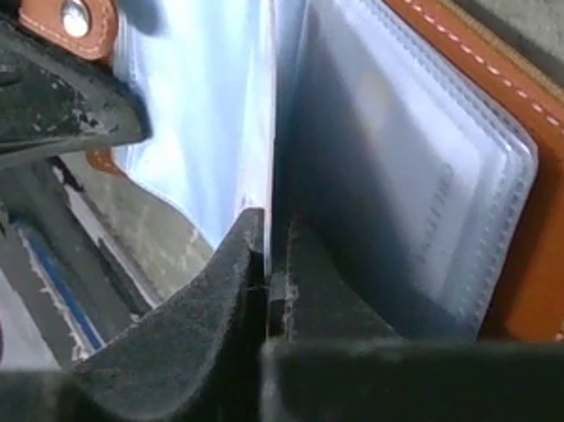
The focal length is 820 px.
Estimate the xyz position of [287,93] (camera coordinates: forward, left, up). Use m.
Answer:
(0.154, -0.001, 0.022)

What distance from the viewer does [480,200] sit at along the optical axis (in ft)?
0.369

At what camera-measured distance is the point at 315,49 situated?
146mm

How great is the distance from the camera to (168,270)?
0.263 m

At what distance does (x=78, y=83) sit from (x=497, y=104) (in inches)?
4.84

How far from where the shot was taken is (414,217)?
0.421 feet

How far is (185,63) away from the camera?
0.182 meters

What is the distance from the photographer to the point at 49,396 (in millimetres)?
36

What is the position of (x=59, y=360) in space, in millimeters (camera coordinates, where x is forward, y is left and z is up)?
(403, 106, -70)

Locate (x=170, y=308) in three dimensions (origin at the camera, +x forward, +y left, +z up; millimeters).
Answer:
(98, 13, -11)

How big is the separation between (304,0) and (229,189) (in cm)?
5.5

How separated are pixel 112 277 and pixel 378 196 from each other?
7.80 inches

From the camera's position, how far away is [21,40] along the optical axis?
20.2 cm

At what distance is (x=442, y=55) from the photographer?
0.397 ft

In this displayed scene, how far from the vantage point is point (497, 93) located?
0.371ft

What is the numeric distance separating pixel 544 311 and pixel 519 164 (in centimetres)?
2.1

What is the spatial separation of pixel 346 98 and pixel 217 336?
0.064 metres
